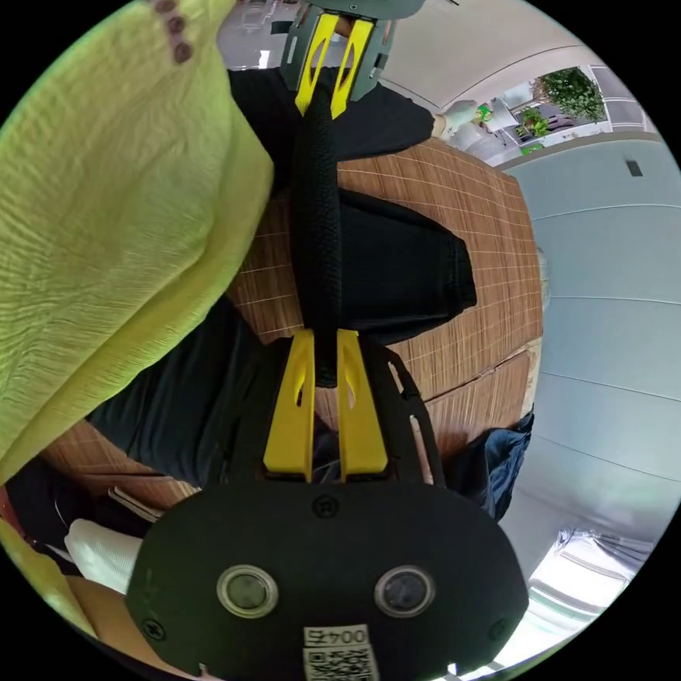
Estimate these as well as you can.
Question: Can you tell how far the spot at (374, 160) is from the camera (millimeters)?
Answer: 431 millimeters

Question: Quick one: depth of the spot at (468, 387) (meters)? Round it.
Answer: 0.62 meters

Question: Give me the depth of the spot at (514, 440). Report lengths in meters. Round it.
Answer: 0.82 meters

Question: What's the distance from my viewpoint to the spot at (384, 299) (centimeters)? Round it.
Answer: 43 centimeters

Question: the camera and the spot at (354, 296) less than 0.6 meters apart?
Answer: yes

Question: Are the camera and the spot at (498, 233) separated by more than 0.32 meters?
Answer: yes

